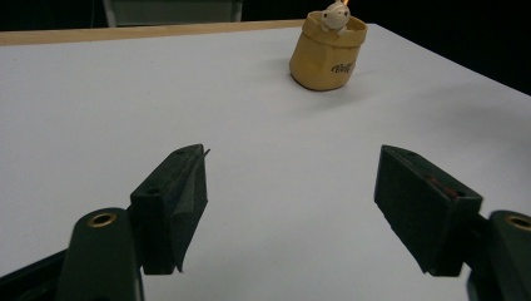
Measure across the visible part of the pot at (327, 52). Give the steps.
Real size ≈ 7.5 cm
Edges: (300, 34), (357, 55)
Size in the image = √((357 − 300)² + (55 − 34)²) = 61 px
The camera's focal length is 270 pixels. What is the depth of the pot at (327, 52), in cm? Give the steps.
Distance from the camera = focal length × real size ÷ size in the image = 270 × 7.5 ÷ 61 = 33.2 cm
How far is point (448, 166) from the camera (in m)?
0.285
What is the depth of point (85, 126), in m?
0.242
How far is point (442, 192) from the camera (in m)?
0.068
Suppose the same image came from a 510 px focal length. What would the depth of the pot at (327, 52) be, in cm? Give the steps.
Distance from the camera = focal length × real size ÷ size in the image = 510 × 7.5 ÷ 61 = 62.7 cm
